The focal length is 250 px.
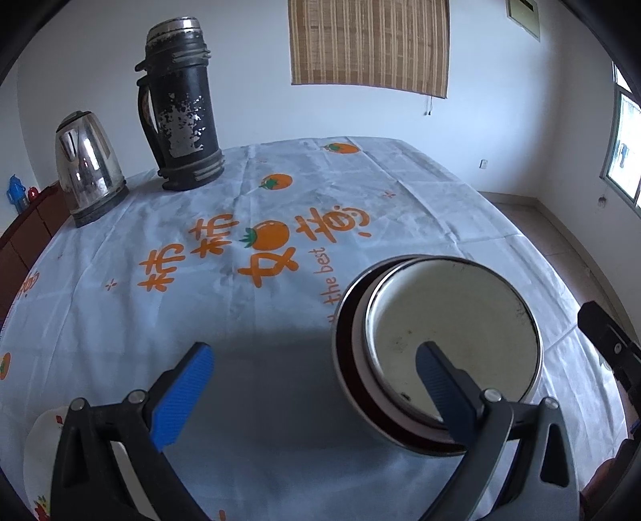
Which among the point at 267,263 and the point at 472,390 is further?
the point at 267,263

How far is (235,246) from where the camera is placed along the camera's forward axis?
0.861 ft

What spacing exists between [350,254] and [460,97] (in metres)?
2.120

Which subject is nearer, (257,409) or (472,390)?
(472,390)

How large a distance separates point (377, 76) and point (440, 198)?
156.6 centimetres

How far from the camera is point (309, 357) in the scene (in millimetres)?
172

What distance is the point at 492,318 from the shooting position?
0.412ft

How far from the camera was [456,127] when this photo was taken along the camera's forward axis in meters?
1.521

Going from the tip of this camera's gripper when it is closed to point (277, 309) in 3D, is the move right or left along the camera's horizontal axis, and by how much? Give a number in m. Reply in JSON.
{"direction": "left", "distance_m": 0.029}

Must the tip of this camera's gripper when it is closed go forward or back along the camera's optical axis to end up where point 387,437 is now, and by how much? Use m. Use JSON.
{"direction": "back", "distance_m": 0.050}

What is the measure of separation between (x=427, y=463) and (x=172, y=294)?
10.14 inches

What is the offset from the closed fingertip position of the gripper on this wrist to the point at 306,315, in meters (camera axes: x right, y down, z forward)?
(-0.005, -0.001, 0.069)

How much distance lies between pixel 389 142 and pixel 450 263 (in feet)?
1.860

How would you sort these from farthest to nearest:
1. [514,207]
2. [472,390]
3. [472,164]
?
[514,207], [472,164], [472,390]

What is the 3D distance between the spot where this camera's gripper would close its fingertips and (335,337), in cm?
1.8

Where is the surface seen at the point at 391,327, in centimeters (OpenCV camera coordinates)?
(4.9, 3.3, 14.5)

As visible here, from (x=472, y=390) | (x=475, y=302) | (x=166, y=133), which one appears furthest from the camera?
(x=166, y=133)

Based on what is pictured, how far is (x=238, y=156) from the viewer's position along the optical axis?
1.629ft

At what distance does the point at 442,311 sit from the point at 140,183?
632mm

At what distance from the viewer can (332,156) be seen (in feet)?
1.532

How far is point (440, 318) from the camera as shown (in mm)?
147

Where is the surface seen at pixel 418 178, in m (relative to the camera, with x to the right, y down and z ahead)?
(0.195, -0.177, 0.397)

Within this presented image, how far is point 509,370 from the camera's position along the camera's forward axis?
10.3 cm

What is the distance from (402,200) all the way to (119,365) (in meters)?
0.400

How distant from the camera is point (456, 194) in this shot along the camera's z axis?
356 millimetres

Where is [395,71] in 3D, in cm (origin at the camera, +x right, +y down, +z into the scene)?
(58.0, -143.4, 121.4)

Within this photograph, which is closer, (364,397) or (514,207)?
(364,397)
